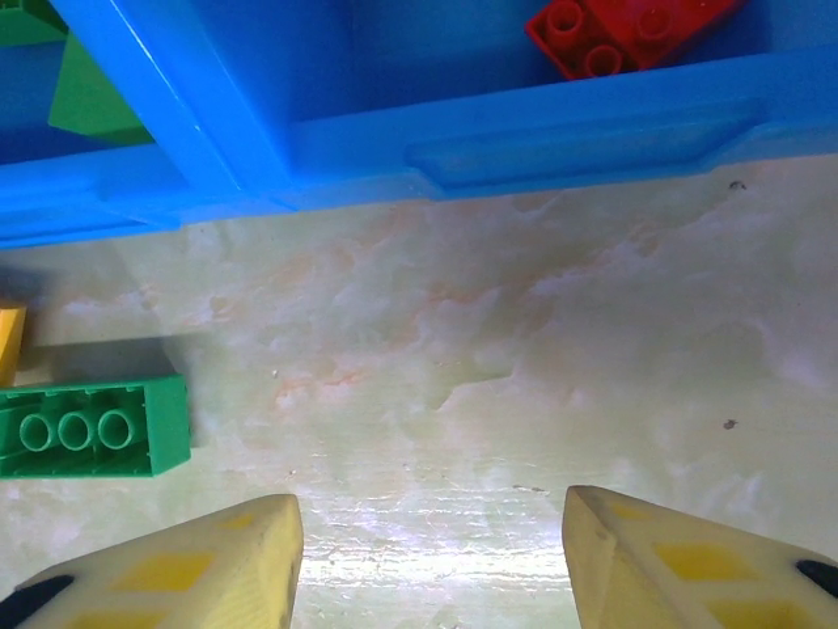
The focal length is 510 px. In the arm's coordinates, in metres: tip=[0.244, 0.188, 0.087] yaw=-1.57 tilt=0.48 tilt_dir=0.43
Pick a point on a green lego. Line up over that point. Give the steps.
Green lego: at (121, 429)
Spot straight below the gripper: (481, 426)
Gap right in the picture ≈ -0.122 m
Gap up in the picture ≈ 0.000 m
Picture right, in the arm's axes = (cos(yaw), sin(yaw)) = (cos(-1.57), sin(-1.57)) = (0.001, -1.000)
Picture up, in the arm's axes = (-sin(yaw), cos(yaw)) = (1.000, 0.001)
Move = gap right × picture right + gap up × picture up = -0.122 × (0.001, -1.000) + 0.000 × (1.000, 0.001) = (0.000, 0.122) m
Goal = tip + move = (0.244, 0.188) + (0.000, 0.122) = (0.244, 0.310) m
Length of the move = √(0.000² + 0.122²) = 0.122 m
Lined up before the move (within 0.02 m)? 0.122 ≥ 0.02, so no
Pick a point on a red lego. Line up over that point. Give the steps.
Red lego: at (592, 38)
Spot straight below the gripper: (481, 426)
Gap right in the picture ≈ 0.037 m
Gap up in the picture ≈ 0.111 m
Picture right, in the arm's axes = (cos(yaw), sin(yaw)) = (cos(-1.57), sin(-1.57)) = (0.001, -1.000)
Picture up, in the arm's axes = (-sin(yaw), cos(yaw)) = (1.000, 0.001)
Move = gap right × picture right + gap up × picture up = 0.037 × (0.001, -1.000) + 0.111 × (1.000, 0.001) = (0.111, -0.037) m
Goal = tip + move = (0.244, 0.188) + (0.111, -0.037) = (0.355, 0.151) m
Length of the move = √(0.111² + (-0.037)²) = 0.117 m
Lined up before the move (within 0.02 m)? 0.117 ≥ 0.02, so no
